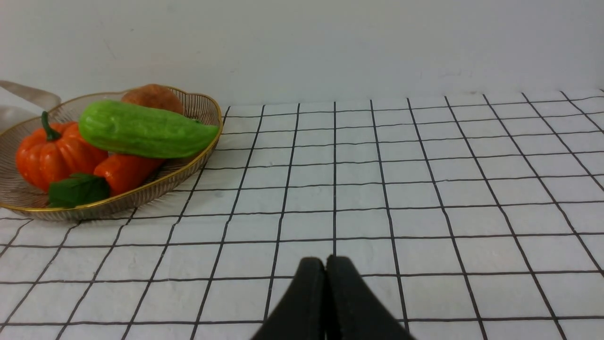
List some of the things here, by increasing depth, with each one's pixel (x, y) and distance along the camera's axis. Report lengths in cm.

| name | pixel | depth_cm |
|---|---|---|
| green cucumber | [109, 125] | 39.8 |
| orange pumpkin | [54, 152] | 40.4 |
| orange carrot | [123, 173] | 41.9 |
| wicker basket | [17, 196] | 43.5 |
| orange pumpkin | [153, 96] | 48.3 |

